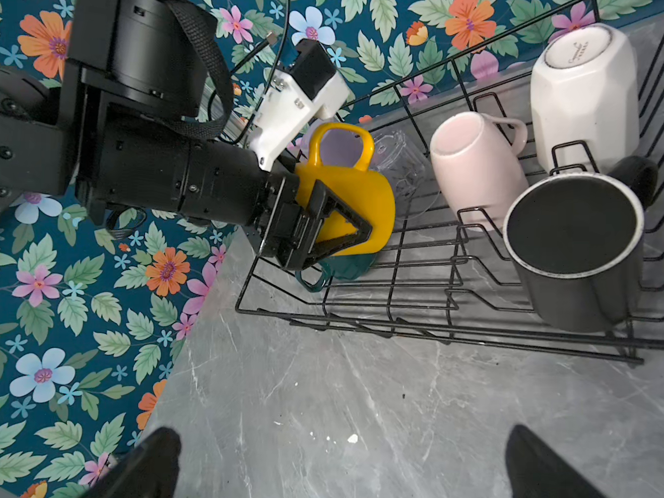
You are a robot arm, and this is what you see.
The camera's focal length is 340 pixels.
Q: If I tell a helper to swap the pale pink mug at <481, 178> with the white mug at <585, 69>, in which direction would they carry the white mug at <585, 69> across the image, left or right?
A: left
Q: To have a horizontal scan of the image reach the pale pink mug at <481, 178> only after the white mug at <585, 69>, should it begin at the left or right edge?
A: right
Q: If the goal is to get the black mug at <575, 218> nearer the photo's vertical midline, should I tap its right or left side?
A: right
Q: Suppose a camera move to centre the black mug at <575, 218> is too large. Which side of centre will the black mug at <575, 218> end up on, right or left?
A: left
